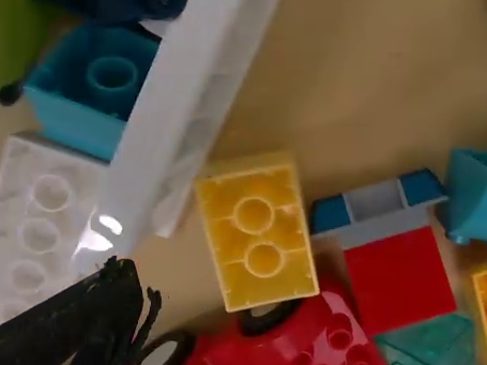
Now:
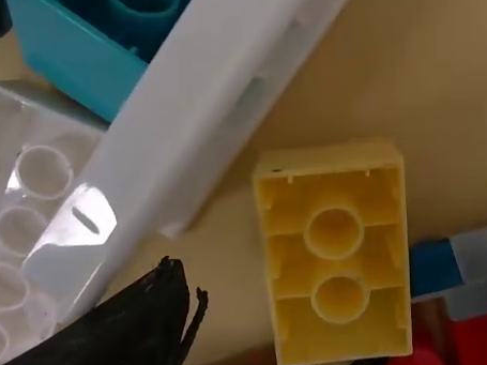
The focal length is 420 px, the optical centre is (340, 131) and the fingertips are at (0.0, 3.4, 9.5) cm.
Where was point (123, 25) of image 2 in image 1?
[104, 98]
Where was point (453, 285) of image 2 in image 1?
[343, 224]
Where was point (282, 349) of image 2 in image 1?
[228, 298]
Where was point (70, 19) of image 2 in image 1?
[69, 105]
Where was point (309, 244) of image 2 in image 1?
[238, 224]
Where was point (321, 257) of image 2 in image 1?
[247, 232]
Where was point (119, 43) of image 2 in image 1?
[104, 112]
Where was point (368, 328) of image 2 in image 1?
[286, 278]
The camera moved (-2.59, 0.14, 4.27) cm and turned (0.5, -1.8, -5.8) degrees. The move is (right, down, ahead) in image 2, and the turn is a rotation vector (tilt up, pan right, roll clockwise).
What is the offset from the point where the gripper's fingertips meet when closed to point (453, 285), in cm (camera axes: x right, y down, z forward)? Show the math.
Same point in image 1: (343, 224)
Lens distortion: small
Without the rotation = (343, 224) rotated by (-0.5, 1.8, 5.8) degrees = (347, 228)
Disparity in x = 347 - 453 = -106 px
Pixels from centre = 347 - 340 = 7 px
Depth = (focal length × move right - pixels from centre × move ahead) / disparity = (420 × (-2.59) - 7 × 4.27) / (-106) = (-1087.8 - 29.89) / (-106) = -1117.69 / (-106) = 10.5 cm
Right of the camera = (x - centre x) × depth / focal length = (453 - 340) × 10.5 / 420 = 2.8 cm
Down from the camera = (y - centre y) × depth / focal length = (285 - 131) × 10.5 / 420 = 3.9 cm
From the fingertips = (right, down, depth) - fingertips = (2.8, 3.9, 10.5) - (0.0, 3.4, 9.5) = (2.8, 0.5, 1.0) cm
Would closing now pinch that exact spot? maybe
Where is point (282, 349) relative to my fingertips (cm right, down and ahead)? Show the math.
Same point in image 1: (228, 298)
Lens distortion: small
Without the rotation = (228, 298) rotated by (-0.5, 1.8, 5.8) degrees = (225, 289)
Disparity in y = 289 - 349 = -60 px
Pixels from centre = 289 - 131 = 158 px
Depth = (focal length × move down - pixels from centre × move ahead) / disparity = (420 × 0.14 - 158 × 4.27) / (-60) = (58.8 - 674.66) / (-60) = -615.86 / (-60) = 10.3 cm
Right of the camera = (x - centre x) × depth / focal length = (282 - 340) × 10.3 / 420 = -1.4 cm
Down from the camera = (y - centre y) × depth / focal length = (349 - 131) × 10.3 / 420 = 5.3 cm
From the fingertips = (right, down, depth) - fingertips = (-1.4, 5.3, 10.3) - (0.0, 3.4, 9.5) = (-1.4, 1.9, 0.8) cm
Would closing now pinch that exact spot? no
